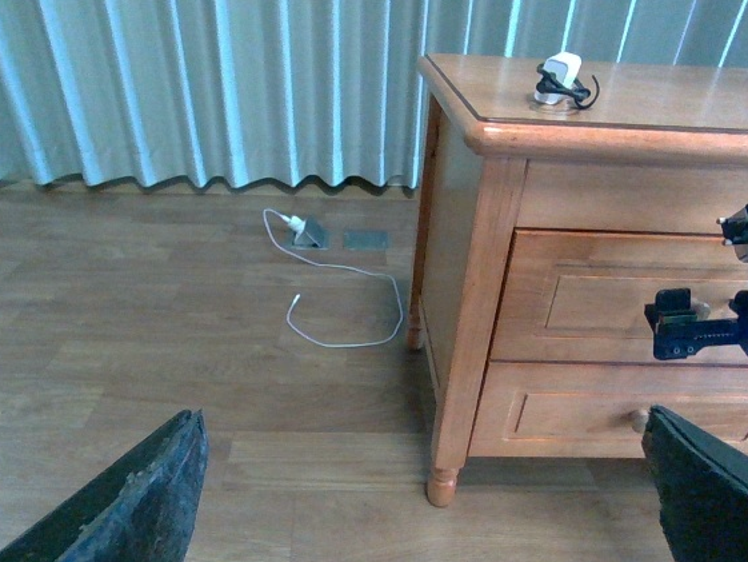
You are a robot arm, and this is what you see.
What lateral offset do the fingertips have to make up to be aligned with the wooden nightstand located at (499, 122) in millimetres?
97 mm to the right
Find how much the charger located at (560, 76) is above or below the end effector axis, per the wrist camera. Use millimetres.
28 mm up
Estimate the left/right move needed to align the gripper with the charger located at (560, 76). Use millimetres.
159 mm to the right
Along the direction of approach, how far does the charger located at (560, 76) lie ahead of the tips in millimetres?
419 mm
